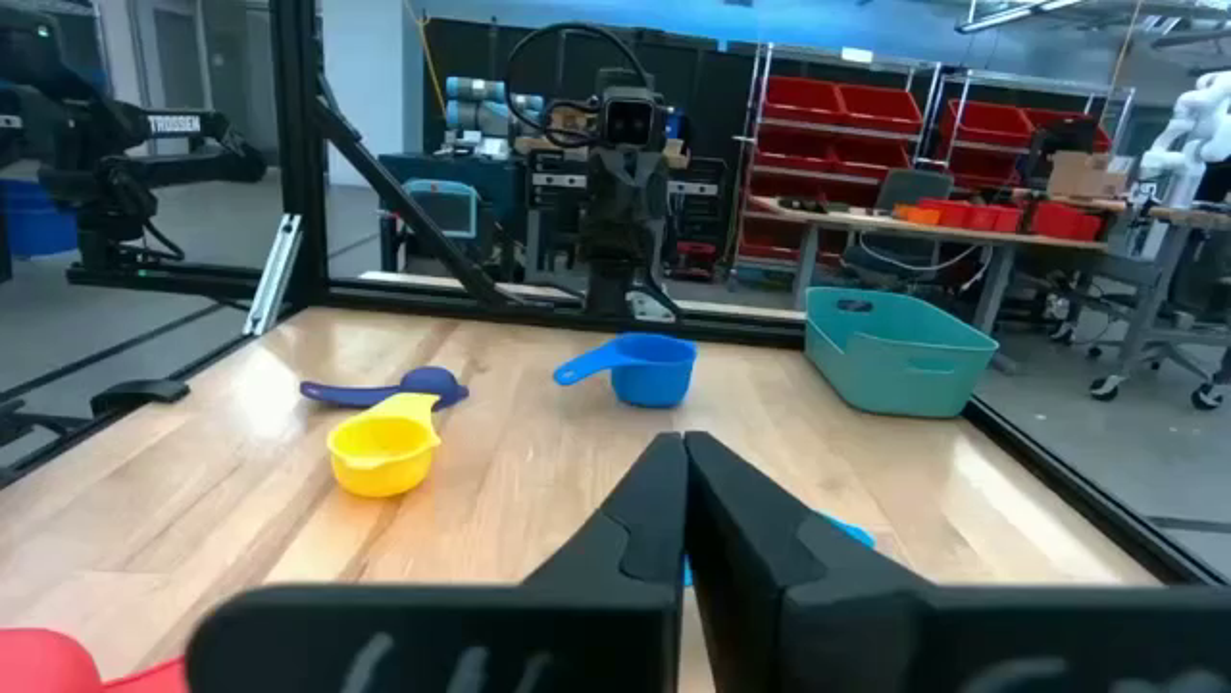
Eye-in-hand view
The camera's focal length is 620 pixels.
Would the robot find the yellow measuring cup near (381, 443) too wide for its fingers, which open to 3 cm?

yep

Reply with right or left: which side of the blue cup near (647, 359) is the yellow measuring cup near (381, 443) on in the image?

left

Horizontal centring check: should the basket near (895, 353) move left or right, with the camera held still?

left

